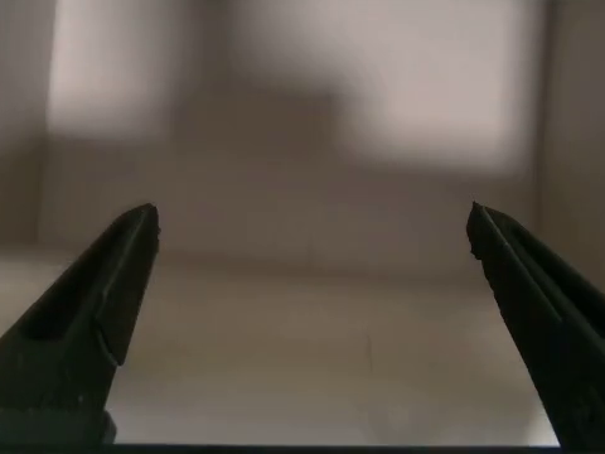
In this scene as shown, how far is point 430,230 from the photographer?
28.1cm

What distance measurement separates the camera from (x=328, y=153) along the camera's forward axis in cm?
28.1

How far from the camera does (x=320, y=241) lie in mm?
283

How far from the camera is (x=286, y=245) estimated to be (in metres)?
0.281

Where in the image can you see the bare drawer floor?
[300,366]

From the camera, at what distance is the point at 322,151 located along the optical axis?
0.923 feet

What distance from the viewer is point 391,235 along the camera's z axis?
0.923ft

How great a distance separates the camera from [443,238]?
28.2cm
